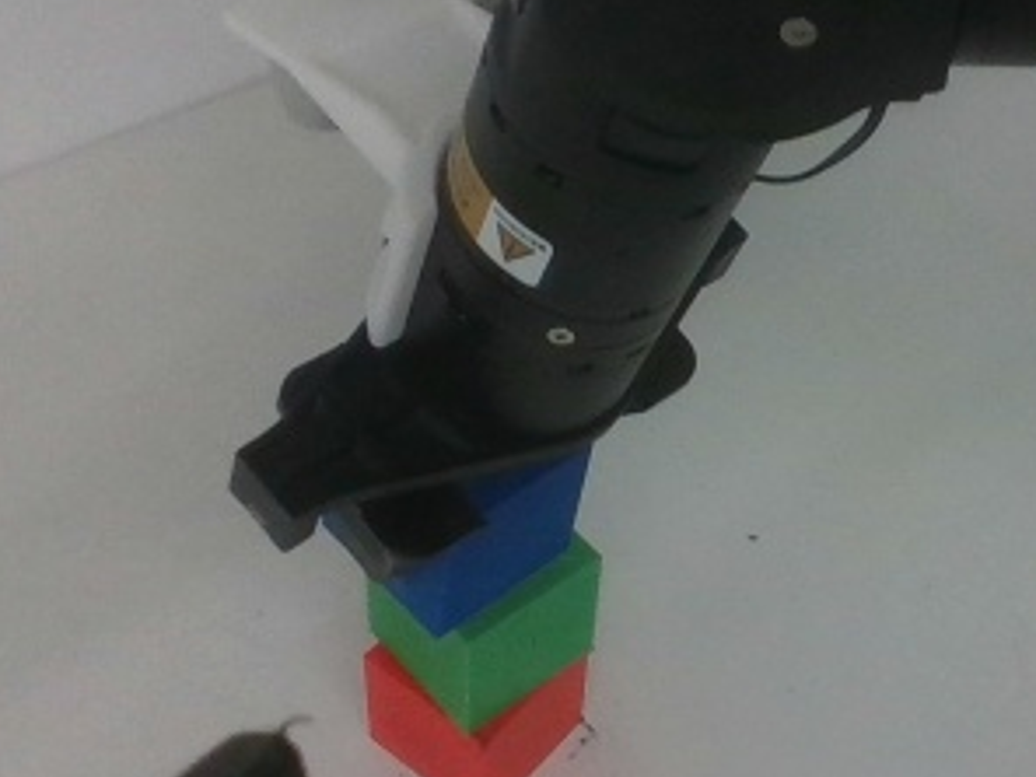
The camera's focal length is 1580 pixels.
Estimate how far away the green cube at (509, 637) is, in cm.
45.8
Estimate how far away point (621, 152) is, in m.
0.271
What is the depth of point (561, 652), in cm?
48.4
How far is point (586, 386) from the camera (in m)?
0.348
